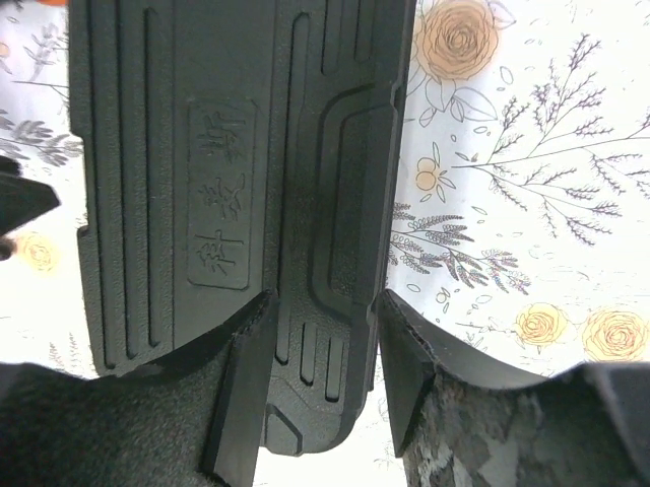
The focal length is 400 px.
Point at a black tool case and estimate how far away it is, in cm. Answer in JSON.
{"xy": [238, 122], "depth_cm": 15.9}
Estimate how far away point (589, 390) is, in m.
0.034
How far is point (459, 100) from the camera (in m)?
0.206
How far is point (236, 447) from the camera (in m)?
0.089
